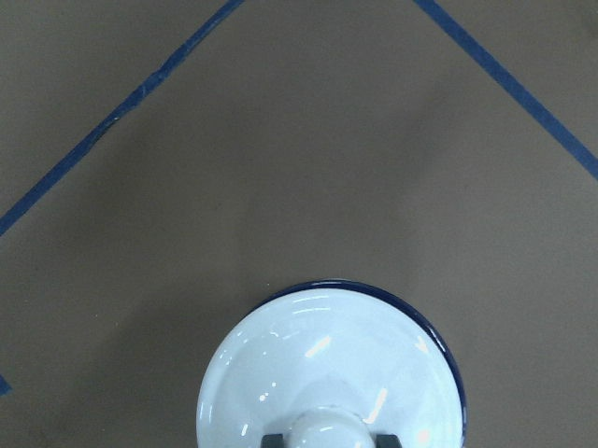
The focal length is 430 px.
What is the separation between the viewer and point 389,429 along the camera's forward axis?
0.17 meters

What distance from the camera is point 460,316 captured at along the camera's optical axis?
0.28m

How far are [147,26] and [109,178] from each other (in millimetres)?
109

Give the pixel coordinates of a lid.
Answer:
[331,368]

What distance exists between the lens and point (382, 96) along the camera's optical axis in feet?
0.94

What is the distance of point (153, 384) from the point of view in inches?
11.38

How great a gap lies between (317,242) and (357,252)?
0.088 feet

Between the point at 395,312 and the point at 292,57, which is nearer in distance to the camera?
the point at 395,312

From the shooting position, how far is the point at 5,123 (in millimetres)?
305

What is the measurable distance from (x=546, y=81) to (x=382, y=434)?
24.0cm

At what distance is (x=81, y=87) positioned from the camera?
30.2 cm

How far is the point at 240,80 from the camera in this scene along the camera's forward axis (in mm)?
294

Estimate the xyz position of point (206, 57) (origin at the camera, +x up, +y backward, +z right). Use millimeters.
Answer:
(116, -297, -63)

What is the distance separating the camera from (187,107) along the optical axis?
0.971ft

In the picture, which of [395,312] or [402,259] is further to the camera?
[402,259]

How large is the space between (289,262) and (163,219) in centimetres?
9.0

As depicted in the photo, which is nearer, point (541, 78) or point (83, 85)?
point (541, 78)

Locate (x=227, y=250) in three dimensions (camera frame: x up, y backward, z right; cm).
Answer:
(-1.6, -28.9, -4.8)
